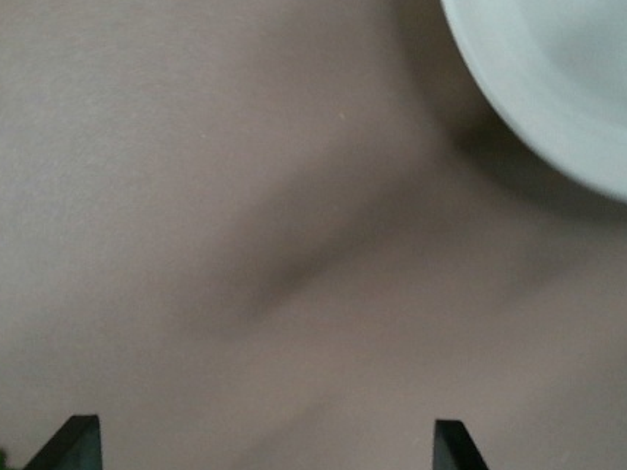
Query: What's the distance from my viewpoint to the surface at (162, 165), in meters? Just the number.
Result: 0.207
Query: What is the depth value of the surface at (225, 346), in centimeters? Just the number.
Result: 23.0
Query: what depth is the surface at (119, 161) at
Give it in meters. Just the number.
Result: 0.206
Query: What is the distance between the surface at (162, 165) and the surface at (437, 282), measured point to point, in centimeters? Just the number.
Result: 11.5
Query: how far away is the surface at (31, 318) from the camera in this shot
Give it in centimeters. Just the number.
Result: 22.3
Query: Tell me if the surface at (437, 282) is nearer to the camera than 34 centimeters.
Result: yes
